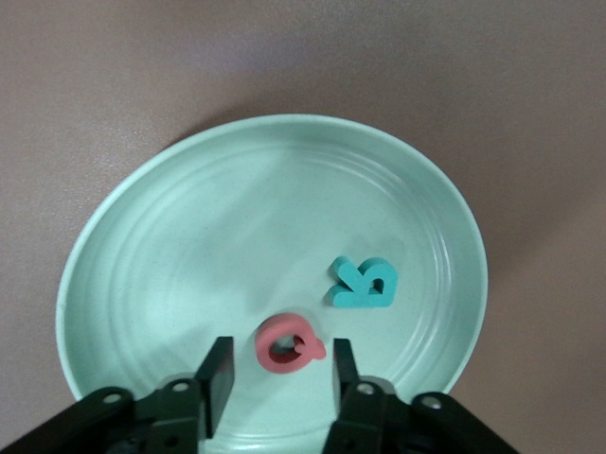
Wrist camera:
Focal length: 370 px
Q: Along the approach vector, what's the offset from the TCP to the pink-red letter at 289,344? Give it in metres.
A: about 0.034 metres
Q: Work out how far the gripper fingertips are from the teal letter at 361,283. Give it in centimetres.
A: about 5.7 centimetres
